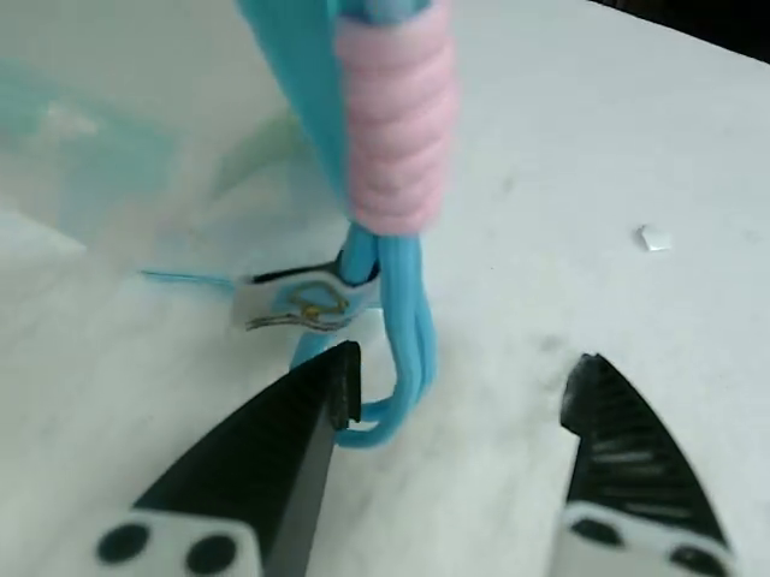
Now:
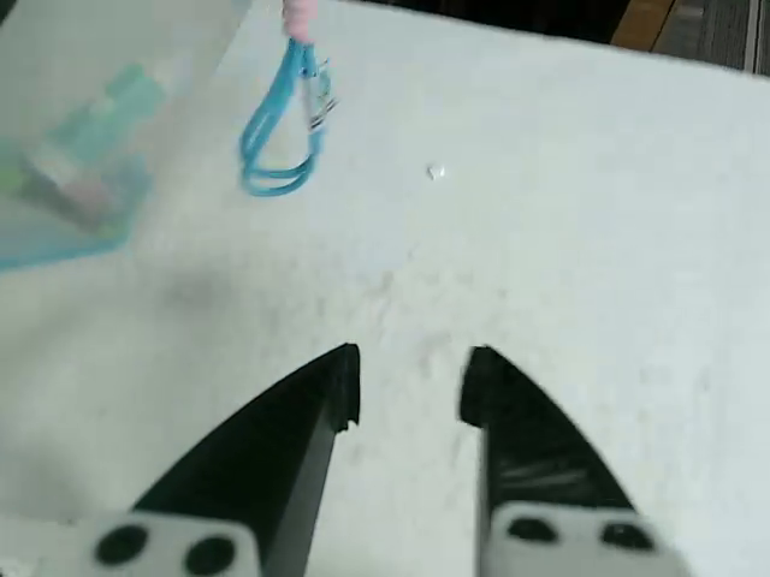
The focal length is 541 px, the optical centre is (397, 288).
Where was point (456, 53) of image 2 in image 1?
[695, 92]
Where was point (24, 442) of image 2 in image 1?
out of view
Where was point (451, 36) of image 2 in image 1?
[689, 71]
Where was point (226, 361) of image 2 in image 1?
hidden
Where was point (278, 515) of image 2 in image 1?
on the gripper
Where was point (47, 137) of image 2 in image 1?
[88, 46]
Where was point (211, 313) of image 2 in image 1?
[193, 358]
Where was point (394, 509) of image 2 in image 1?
out of view
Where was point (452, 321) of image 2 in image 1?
hidden
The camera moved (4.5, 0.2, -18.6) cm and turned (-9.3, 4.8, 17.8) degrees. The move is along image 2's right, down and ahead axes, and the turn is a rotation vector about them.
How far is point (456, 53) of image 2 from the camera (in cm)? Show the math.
Match in image 1: (695, 92)
Lens distortion: small
With the camera's turn undone = (695, 92) rotated by (9.3, -4.8, -17.8) degrees = (572, -85)
Parallax in y = -85 - 53 = -138 px
Pixels from centre = -85 - 288 = -373 px
Depth = (focal length * move down - pixels from centre * move ahead) / parallax = (541 * 0.2 - (-373) * (-18.6)) / (-138) = (108.2 - 6937.8) / (-138) = -6829.6 / (-138) = 49.5 cm
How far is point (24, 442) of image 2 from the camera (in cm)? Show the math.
Match in image 1: out of view, so can't triangulate
Depth ~ 36.3 cm
